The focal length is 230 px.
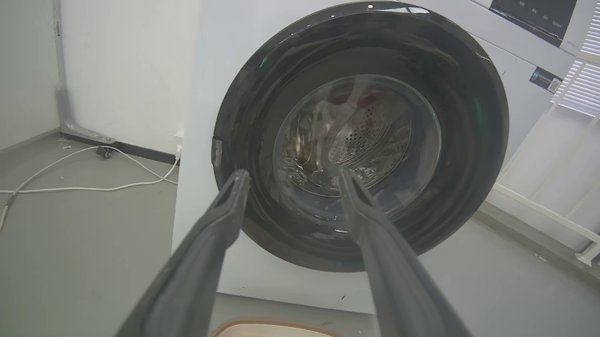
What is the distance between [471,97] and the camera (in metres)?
0.347

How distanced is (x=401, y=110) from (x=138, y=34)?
983mm

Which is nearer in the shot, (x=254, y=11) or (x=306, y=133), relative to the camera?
(x=254, y=11)

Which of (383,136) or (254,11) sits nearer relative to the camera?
(254,11)

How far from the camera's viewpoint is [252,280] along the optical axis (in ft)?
1.877

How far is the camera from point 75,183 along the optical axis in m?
0.824

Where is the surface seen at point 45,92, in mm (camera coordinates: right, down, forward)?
(-1019, -274, 868)

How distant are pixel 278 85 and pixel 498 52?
1.233 ft

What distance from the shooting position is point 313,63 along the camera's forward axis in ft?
1.080

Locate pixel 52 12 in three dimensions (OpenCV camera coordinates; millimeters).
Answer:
(-901, -543, 770)

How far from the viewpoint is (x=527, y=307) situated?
83.4 cm

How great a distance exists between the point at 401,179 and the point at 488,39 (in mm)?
283

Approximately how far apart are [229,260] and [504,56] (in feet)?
2.206

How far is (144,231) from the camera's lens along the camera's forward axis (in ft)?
2.403

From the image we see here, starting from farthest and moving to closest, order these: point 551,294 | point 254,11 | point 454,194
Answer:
point 551,294
point 454,194
point 254,11

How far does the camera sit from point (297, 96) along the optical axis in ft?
1.169

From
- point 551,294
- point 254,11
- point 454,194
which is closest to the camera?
point 254,11

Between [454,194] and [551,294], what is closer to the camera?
[454,194]

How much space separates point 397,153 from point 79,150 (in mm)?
1302

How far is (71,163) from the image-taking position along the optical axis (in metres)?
0.915

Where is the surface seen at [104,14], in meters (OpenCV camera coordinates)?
(-0.717, -0.540, 0.807)

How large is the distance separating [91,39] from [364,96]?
3.532ft

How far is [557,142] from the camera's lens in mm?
1070
